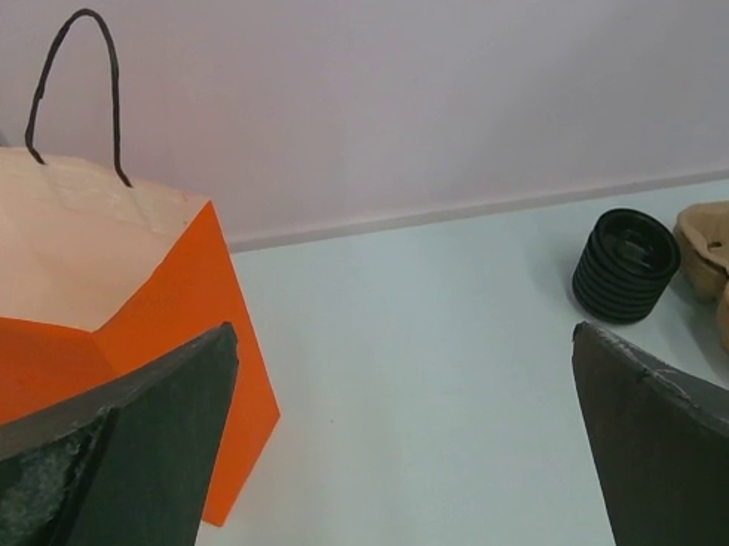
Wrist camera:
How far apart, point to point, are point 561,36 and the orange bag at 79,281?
~52.0 cm
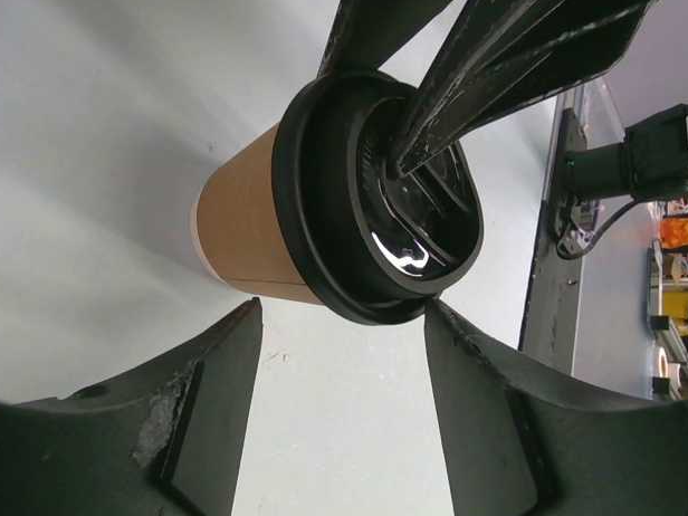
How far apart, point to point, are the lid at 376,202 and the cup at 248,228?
~4.9 cm
